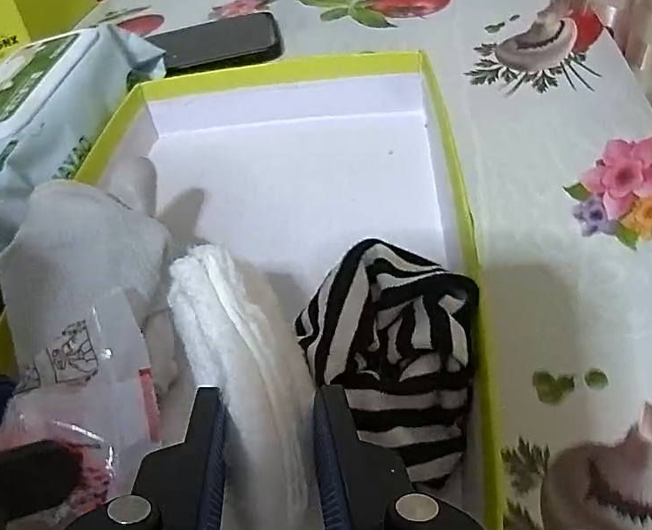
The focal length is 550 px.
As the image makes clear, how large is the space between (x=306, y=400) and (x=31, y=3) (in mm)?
481

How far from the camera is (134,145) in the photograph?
26.1 cm

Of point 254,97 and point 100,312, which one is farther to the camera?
point 254,97

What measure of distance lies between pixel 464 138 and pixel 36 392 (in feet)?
0.707

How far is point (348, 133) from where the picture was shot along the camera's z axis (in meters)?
0.263

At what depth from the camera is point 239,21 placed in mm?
378

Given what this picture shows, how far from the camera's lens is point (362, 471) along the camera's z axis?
0.092 meters

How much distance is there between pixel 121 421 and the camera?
0.402ft

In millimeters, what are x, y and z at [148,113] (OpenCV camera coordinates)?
(-94, -82, 275)

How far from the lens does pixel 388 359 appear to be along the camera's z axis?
13.7 cm

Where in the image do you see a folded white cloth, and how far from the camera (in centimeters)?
[240,335], 12.3 centimeters

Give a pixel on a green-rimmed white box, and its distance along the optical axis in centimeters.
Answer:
[294, 139], 26.4 centimeters

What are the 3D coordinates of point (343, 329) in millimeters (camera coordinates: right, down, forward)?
(5, 17, 141)

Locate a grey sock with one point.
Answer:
(81,237)

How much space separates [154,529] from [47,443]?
0.055 metres

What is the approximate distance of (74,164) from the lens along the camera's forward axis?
0.718 ft

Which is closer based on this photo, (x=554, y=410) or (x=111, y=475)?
(x=111, y=475)

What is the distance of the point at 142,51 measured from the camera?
284mm

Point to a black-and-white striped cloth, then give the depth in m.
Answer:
(391,335), 0.141 m

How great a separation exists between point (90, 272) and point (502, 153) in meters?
0.185
